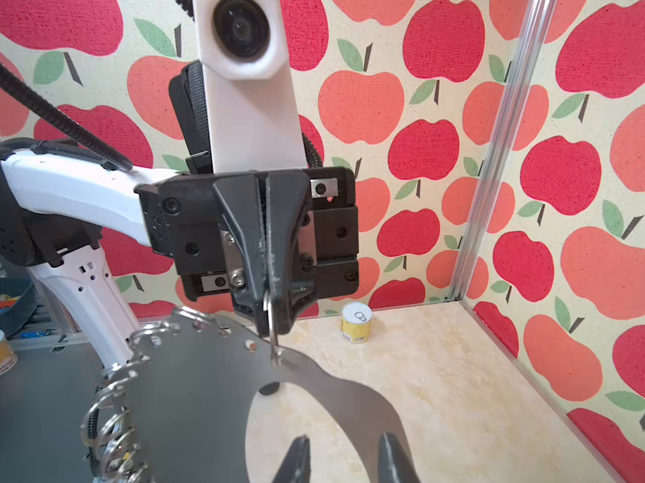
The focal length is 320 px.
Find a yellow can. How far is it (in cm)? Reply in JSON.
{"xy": [356, 322], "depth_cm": 74.8}
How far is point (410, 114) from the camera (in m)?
0.713
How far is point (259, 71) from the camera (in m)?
0.138
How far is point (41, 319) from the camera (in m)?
0.762
